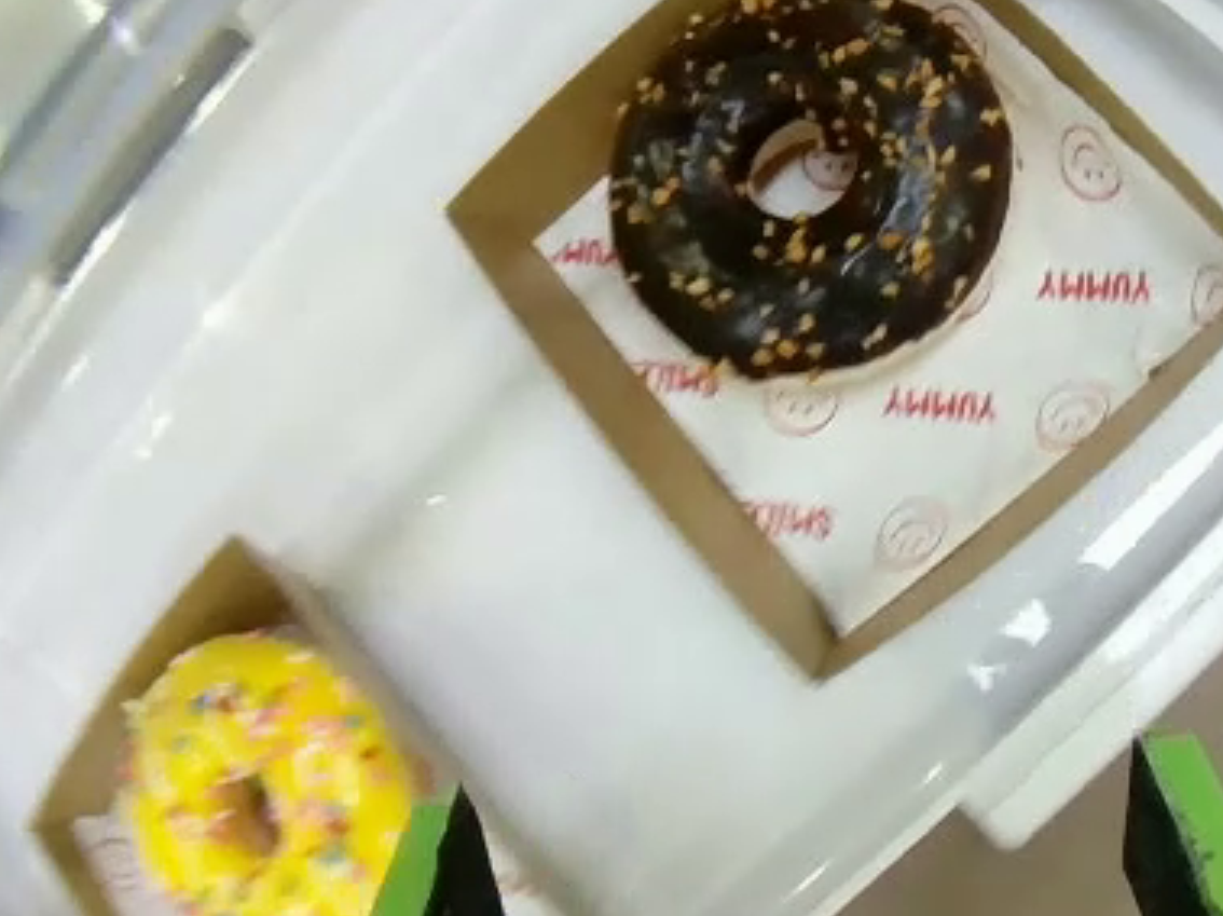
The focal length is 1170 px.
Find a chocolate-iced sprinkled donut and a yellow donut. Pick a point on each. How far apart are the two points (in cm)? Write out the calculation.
Chocolate-iced sprinkled donut: pixel (768, 296), depth ~ 24.5 cm
Yellow donut: pixel (266, 775), depth ~ 26.2 cm
Difference in the image plane ~ 16.7 cm
Depth difference = 26.2 - 24.5 = 1.7 cm
Distance = sqrt(difference in the image plane**2 + depth difference**2) = sqrt(16.7**2 + 1.7**2) = 16.8 cm
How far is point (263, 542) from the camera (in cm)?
30.6
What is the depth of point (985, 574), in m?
0.257
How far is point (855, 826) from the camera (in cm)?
25.4
